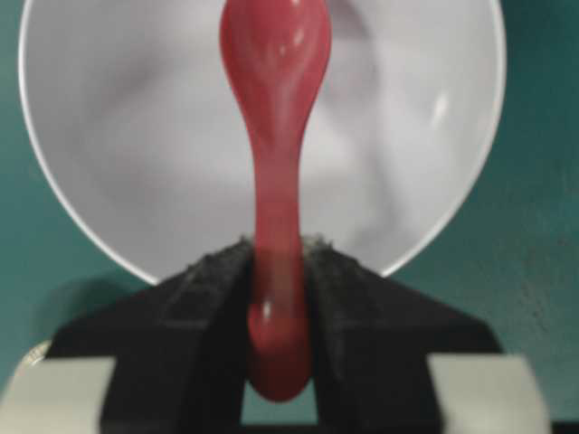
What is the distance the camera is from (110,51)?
0.220 m

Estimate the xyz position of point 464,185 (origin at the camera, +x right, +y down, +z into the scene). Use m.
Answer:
(0.055, -0.012, 0.180)

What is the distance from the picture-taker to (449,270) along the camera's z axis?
254mm

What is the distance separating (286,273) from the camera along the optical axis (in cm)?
14.8

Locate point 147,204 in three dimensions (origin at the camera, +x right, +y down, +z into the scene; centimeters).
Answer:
(-5.1, -0.8, 21.7)

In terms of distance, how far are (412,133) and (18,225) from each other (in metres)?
0.182

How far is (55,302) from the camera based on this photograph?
0.276 metres

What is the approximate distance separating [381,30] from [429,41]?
0.024 m

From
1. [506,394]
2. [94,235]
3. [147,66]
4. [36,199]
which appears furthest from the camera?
[36,199]

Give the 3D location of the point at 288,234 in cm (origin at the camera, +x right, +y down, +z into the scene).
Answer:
(0.1, 0.2, 15.4)

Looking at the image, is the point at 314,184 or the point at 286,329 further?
the point at 314,184

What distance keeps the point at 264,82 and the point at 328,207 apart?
0.074 meters

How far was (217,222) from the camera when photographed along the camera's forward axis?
226mm

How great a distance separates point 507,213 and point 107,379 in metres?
0.211

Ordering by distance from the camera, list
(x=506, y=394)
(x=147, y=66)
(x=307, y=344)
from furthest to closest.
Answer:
(x=147, y=66) > (x=307, y=344) > (x=506, y=394)

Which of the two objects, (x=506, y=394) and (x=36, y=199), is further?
(x=36, y=199)

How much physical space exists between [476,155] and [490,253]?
0.085 metres

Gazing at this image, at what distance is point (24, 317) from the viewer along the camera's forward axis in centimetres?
27.9

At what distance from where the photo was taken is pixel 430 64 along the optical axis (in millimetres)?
207

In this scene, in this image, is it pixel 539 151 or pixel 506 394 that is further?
pixel 539 151

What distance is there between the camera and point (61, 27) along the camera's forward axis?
0.201 m

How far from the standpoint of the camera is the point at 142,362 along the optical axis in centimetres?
7.5

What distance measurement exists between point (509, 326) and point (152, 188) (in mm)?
162
